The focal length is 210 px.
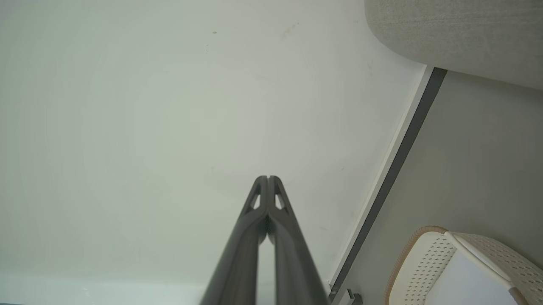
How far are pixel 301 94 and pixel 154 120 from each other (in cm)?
39.4

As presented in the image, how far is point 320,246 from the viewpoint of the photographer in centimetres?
87.0

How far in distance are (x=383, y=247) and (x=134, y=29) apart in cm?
97.3

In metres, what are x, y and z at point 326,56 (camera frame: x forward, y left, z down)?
(0.493, -0.136, -0.268)

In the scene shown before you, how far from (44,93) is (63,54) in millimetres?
122

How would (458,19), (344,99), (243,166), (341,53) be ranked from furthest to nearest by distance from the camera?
(243,166)
(344,99)
(341,53)
(458,19)

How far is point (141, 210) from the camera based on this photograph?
2.307 feet

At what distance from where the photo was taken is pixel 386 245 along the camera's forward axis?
731 millimetres

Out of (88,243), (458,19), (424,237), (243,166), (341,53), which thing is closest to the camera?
(458,19)

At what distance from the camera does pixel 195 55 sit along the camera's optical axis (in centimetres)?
47.5

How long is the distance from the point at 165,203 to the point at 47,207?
398mm

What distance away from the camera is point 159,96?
0.518 metres

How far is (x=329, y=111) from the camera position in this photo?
0.564 m

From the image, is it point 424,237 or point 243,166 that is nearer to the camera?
point 424,237

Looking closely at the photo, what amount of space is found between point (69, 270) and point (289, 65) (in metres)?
1.181

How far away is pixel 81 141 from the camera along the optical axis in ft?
1.840

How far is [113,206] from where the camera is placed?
68.4 centimetres

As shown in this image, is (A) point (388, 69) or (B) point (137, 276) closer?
(A) point (388, 69)

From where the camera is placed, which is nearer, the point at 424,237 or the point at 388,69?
the point at 424,237

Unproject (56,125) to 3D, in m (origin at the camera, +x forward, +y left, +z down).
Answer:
(0.532, 0.575, -0.115)

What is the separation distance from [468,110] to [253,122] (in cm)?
52.6

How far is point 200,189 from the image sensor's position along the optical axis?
0.675 meters

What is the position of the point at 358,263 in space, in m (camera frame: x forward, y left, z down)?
(0.893, -0.385, 0.416)
